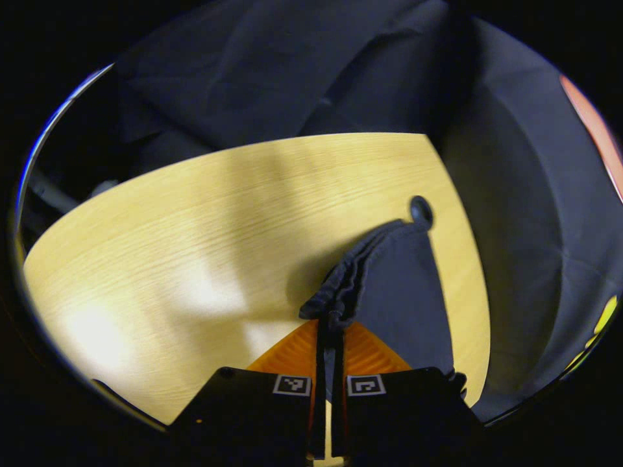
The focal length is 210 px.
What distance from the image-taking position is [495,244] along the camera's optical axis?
24.5 centimetres

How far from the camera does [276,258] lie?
181mm

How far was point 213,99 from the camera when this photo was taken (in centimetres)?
33.1

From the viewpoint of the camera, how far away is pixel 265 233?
0.597ft

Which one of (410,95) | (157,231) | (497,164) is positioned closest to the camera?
(157,231)

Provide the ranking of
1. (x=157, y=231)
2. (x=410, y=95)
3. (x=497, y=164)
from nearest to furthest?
(x=157, y=231), (x=497, y=164), (x=410, y=95)

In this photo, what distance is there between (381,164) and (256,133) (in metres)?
0.363

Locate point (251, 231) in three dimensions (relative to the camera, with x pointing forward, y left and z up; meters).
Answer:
(0.177, 0.053, 0.002)

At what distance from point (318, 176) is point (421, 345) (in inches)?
10.28

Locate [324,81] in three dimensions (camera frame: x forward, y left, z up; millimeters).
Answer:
(332, -14, 372)

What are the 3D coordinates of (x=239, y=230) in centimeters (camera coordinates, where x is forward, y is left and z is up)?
(17.4, 6.3, 0.3)

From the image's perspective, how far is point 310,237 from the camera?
0.196m

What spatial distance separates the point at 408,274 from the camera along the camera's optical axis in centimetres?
21.6

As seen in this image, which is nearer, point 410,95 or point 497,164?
point 497,164

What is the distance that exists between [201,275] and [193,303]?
2.8 cm

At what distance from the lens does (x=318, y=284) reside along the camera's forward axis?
0.190m

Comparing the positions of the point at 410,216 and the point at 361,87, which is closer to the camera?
the point at 410,216

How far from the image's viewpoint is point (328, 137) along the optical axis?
233 mm

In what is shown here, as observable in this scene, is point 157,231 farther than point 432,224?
No

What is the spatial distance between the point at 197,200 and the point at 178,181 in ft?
0.103

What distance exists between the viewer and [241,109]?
1.253 ft

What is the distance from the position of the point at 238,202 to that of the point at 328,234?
0.303ft

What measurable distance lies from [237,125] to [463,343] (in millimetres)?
718
